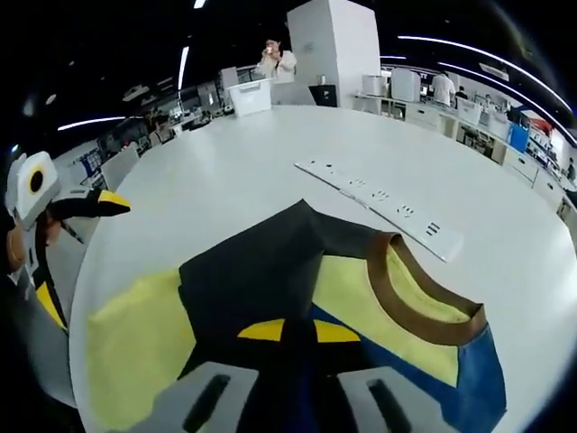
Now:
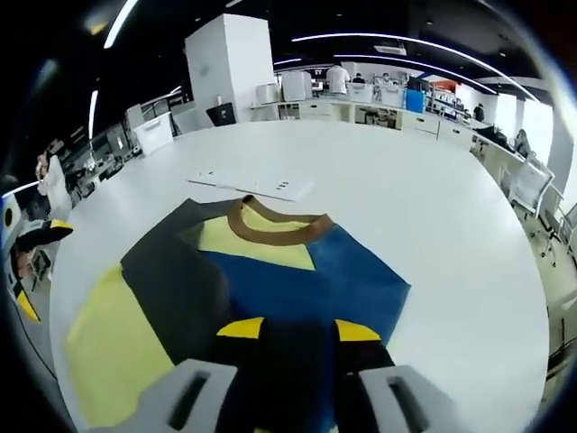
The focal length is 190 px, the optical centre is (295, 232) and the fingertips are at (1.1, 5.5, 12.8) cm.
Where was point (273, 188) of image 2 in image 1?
[423, 230]
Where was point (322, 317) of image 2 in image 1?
out of view
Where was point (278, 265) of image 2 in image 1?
[422, 372]
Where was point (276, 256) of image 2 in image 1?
[424, 359]
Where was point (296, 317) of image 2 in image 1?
out of view
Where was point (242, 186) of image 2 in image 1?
[378, 207]
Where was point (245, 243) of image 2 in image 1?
[390, 324]
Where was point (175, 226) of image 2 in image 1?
[282, 246]
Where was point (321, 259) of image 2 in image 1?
[466, 373]
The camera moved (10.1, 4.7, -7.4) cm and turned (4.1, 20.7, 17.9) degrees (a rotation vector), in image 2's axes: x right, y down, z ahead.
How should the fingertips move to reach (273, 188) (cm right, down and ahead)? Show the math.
In image 1: (423, 230)
Lens distortion: too large to triangulate
Depth ≈ 29.8 cm
Right of the camera ≈ -3.6 cm
Down from the camera ≈ -7.0 cm
From the fingertips = (right, down, depth) - fingertips = (-3.6, -7.0, 29.8) - (1.1, 5.5, 12.8) = (-4.7, -12.5, 17.0) cm
Is that point where the fingertips would close? no
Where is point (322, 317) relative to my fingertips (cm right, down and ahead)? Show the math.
In image 1: out of view, so can't triangulate
Depth ≈ 13.5 cm
Right of the camera ≈ 2.1 cm
Down from the camera ≈ 6.6 cm
From the fingertips = (right, down, depth) - fingertips = (2.1, 6.6, 13.5) - (1.1, 5.5, 12.8) = (1.0, 1.1, 0.7) cm
Is that point where the fingertips would close? maybe
